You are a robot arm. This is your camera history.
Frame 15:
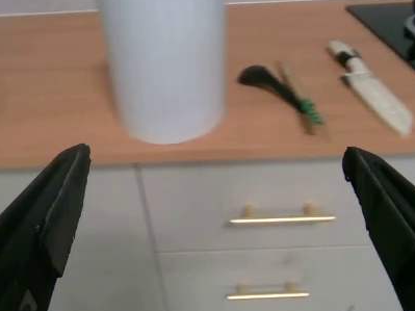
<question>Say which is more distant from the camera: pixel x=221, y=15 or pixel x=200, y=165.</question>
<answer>pixel x=200, y=165</answer>
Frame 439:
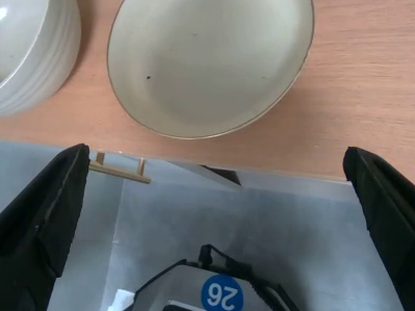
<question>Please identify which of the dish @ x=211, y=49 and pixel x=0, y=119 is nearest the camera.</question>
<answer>the dish @ x=211, y=49</answer>
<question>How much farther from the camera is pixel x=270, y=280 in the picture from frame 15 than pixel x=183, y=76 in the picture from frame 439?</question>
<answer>37.0 cm</answer>
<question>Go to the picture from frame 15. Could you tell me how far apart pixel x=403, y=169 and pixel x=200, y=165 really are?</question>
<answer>27.0 cm</answer>
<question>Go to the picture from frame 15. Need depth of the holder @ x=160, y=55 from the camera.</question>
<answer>33.9 cm</answer>
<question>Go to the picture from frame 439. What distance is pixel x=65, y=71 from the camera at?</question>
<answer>27.0 cm</answer>
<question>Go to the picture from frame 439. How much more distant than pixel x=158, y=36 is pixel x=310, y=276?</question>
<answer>61.5 cm</answer>
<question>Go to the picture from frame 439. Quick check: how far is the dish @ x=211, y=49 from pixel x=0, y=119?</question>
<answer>21.5 cm</answer>
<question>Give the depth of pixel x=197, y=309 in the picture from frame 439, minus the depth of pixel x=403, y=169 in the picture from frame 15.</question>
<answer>32.3 cm</answer>
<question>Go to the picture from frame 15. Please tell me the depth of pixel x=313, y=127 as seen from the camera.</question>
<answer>43.8 cm</answer>
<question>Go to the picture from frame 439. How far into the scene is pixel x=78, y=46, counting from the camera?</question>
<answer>27.5 cm</answer>
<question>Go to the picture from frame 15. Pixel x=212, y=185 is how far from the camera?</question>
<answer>46.1 cm</answer>
